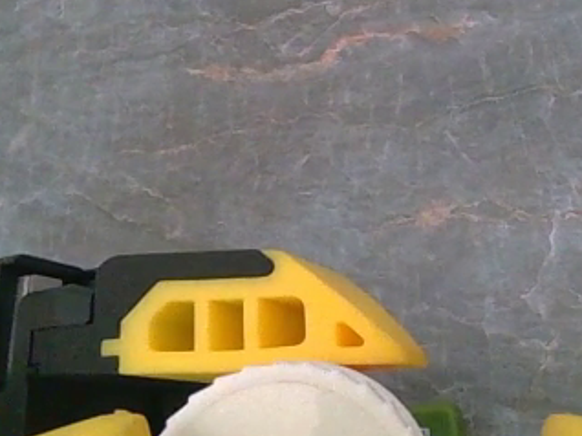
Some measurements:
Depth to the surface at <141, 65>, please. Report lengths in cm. The surface at <141, 65> sits about 47 cm away.
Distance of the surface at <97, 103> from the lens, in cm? It's roughly 48 cm from the lens.
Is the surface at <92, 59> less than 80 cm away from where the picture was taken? yes
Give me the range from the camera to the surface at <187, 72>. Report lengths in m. The camera is 0.45 m from the surface at <187, 72>.
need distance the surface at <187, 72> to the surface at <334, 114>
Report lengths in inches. They're about 4 in apart.
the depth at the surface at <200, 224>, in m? Somewhere near 0.43 m.
